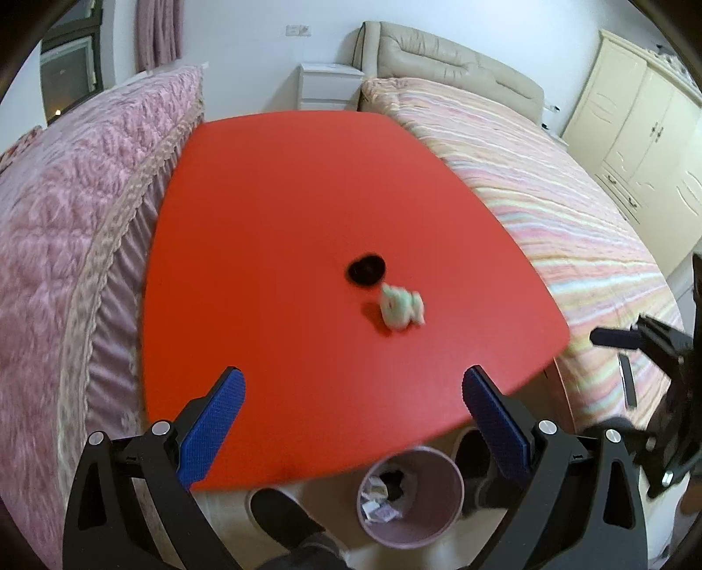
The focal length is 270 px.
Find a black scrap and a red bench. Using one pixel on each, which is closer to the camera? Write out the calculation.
Black scrap: pixel (367, 270), depth ≈ 28.0 cm
Red bench: pixel (307, 219), depth ≈ 33.2 cm
Compare the depths: 28.0 < 33.2
Closer: black scrap
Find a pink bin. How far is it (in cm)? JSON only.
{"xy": [413, 500], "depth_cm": 50.8}
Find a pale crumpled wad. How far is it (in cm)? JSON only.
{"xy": [400, 307], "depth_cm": 24.6}
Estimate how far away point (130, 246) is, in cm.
27.1
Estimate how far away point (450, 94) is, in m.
1.162
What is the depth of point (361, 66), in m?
1.226
